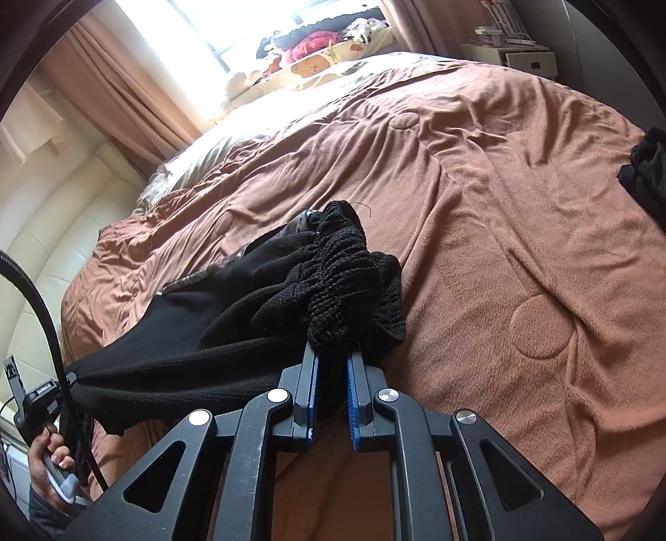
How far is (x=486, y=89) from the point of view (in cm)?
30.6

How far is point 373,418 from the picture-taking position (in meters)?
0.070

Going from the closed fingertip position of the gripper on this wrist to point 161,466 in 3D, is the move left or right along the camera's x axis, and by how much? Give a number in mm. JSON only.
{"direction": "left", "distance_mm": 46}

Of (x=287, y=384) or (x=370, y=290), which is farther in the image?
(x=370, y=290)

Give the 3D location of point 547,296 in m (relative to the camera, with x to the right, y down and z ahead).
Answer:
(0.169, 0.013, 0.149)

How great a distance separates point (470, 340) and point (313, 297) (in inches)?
4.96

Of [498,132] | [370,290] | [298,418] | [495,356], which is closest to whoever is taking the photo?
[298,418]

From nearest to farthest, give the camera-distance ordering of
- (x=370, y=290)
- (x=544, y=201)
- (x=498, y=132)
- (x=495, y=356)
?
(x=370, y=290) < (x=495, y=356) < (x=544, y=201) < (x=498, y=132)

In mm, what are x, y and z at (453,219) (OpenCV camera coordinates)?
(118, -59, 227)

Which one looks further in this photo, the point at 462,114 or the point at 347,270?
the point at 462,114

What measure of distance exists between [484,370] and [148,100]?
1417mm

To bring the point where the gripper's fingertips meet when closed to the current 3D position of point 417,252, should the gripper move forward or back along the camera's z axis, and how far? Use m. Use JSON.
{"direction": "forward", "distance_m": 0.090}

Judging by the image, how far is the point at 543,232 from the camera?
0.177 m

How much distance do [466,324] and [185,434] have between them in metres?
0.185

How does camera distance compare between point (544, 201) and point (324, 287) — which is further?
point (544, 201)

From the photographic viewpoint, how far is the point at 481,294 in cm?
17.9

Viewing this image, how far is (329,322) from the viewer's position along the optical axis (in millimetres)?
103

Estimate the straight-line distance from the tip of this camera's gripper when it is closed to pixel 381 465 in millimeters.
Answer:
98

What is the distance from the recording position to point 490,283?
180 millimetres

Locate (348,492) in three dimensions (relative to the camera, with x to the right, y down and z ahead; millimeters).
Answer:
(12, 152, 138)

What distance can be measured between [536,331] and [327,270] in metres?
0.160

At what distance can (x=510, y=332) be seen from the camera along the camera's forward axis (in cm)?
15.3

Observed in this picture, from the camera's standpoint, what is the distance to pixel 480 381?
145 mm

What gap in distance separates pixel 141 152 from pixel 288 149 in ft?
3.321

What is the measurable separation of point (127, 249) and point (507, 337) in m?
0.908

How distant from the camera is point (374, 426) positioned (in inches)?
2.60

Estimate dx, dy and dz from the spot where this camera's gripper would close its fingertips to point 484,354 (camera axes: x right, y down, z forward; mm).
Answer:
(107, 16, 25)
